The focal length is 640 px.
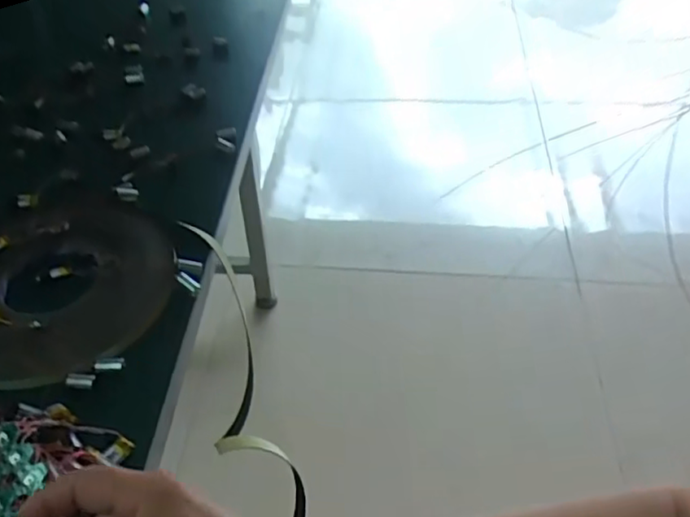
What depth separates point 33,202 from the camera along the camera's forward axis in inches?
22.22

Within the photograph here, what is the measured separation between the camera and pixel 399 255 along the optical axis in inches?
59.87

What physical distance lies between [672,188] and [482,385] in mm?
689

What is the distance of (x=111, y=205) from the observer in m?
0.546

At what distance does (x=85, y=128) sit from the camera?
2.131ft

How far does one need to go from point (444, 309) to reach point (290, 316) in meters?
0.372

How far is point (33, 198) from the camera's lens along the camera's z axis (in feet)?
1.857

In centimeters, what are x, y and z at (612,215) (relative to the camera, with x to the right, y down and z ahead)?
(62.0, -10.1, 154.4)

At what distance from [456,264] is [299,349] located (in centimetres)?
45.1

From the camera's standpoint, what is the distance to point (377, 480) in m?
1.764

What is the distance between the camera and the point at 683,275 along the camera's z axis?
1.513 m

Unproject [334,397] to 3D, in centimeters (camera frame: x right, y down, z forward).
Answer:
(-2.7, 36.4, 169.1)

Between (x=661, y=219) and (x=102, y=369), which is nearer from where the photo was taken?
(x=102, y=369)

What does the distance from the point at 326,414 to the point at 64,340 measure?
4.362 feet

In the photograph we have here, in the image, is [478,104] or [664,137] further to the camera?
[478,104]

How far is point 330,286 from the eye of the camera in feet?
5.044

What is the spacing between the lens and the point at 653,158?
1.650 meters

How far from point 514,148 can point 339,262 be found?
1.239 metres

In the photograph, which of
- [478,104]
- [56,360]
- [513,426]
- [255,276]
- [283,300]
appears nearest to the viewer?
[56,360]

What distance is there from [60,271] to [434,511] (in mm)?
1561

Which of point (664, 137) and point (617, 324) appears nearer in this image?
point (617, 324)

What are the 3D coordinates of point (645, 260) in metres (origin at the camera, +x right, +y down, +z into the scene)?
(0.692, 0.005, 1.536)

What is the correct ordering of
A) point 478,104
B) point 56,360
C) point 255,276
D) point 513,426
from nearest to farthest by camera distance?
1. point 56,360
2. point 255,276
3. point 513,426
4. point 478,104
